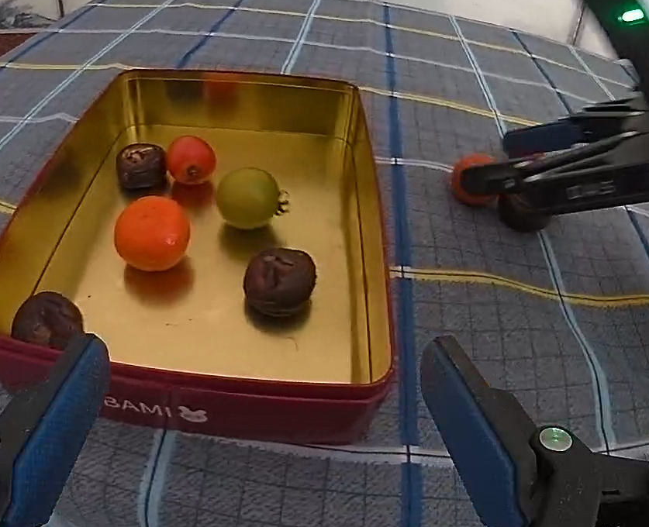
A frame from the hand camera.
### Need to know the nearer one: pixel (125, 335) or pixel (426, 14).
pixel (125, 335)

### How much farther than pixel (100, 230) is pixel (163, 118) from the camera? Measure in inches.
3.0 inches

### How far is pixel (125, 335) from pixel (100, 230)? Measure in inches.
3.1 inches

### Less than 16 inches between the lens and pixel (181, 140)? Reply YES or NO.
YES

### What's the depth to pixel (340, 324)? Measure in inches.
9.5 inches

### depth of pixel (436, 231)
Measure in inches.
11.7 inches

